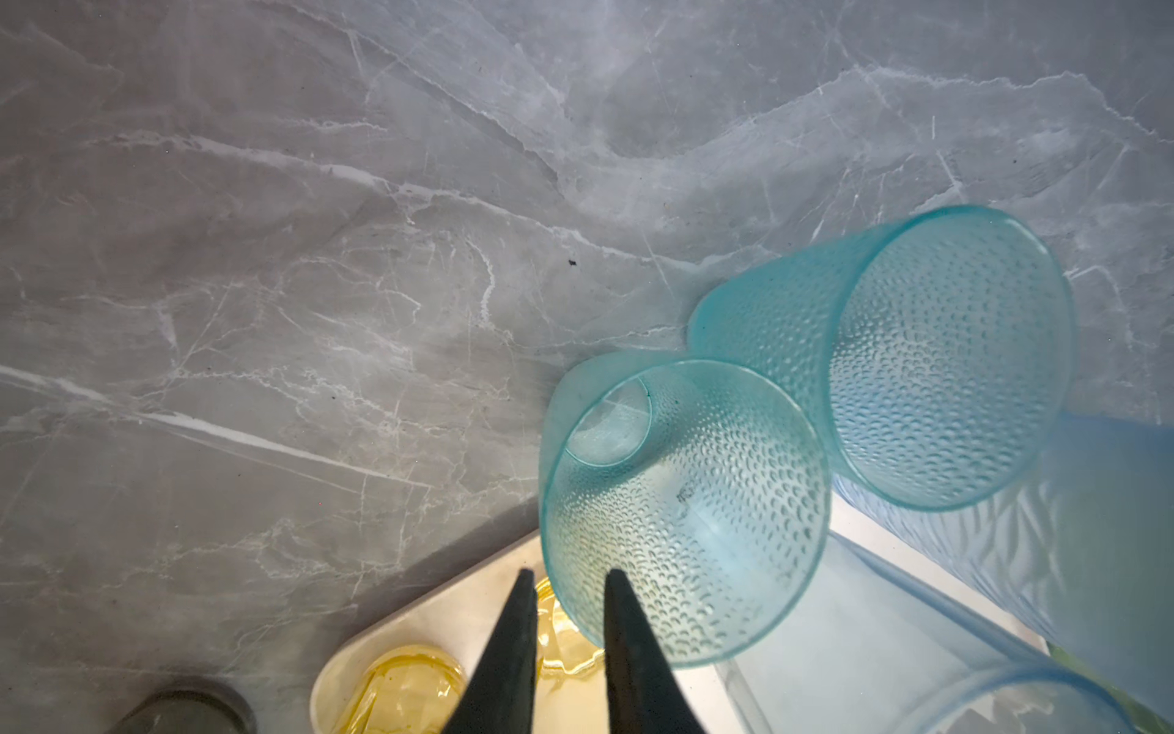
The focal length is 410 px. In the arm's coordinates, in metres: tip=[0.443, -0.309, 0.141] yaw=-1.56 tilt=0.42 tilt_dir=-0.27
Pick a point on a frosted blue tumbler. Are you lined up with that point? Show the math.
Frosted blue tumbler: pixel (633, 444)
Going straight down, the gripper lands at: (539, 446)
Error right in the picture ≈ 0.050 m
Error up in the picture ≈ -0.001 m
Picture right, in the arm's axes = (cos(yaw), sin(yaw)) = (cos(-1.56), sin(-1.56)) = (0.011, -1.000)
Picture up, in the arm's axes = (-sin(yaw), cos(yaw)) = (1.000, 0.011)
Move = error right × picture right + error up × picture up = 0.050 × (0.011, -1.000) + (-0.001) × (1.000, 0.011) = (0.000, -0.050) m
Goal = tip + move = (0.443, -0.309) + (0.000, -0.050) = (0.443, -0.359) m
Length of the move = √(0.000² + (-0.050)²) = 0.050 m
Lined up (within 0.02 m)? 0.050 ≥ 0.02, so no
